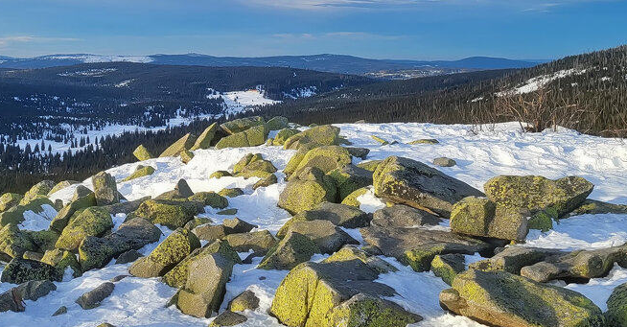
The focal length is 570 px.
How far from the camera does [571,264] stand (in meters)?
12.6

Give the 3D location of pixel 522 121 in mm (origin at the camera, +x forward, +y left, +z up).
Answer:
(40672, -14320, 2959)

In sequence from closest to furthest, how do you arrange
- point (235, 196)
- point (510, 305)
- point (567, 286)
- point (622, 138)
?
point (510, 305) < point (567, 286) < point (235, 196) < point (622, 138)

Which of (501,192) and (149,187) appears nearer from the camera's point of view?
(501,192)

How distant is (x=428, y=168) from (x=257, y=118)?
20068 millimetres

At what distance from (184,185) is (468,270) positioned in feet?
52.7

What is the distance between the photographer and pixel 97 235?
680 inches

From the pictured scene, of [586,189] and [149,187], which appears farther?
[149,187]

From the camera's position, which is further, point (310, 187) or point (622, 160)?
point (622, 160)

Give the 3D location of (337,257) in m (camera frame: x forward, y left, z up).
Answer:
(13.53, -0.54, -2.20)

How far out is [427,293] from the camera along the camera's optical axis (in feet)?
39.5

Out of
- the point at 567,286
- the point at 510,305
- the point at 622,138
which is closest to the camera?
the point at 510,305

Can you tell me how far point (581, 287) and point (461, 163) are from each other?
45.3ft

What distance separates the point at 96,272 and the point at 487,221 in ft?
34.3

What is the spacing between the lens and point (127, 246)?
16.2m

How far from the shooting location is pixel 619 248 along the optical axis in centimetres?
1334

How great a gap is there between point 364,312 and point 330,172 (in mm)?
11127

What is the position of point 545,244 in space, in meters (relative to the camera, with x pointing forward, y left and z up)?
(14.84, -5.73, -2.00)

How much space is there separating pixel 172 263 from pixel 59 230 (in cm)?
761

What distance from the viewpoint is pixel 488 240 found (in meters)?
15.3

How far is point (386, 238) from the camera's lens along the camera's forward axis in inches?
600

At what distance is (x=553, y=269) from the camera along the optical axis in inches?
482

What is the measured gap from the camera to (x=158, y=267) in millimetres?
14236
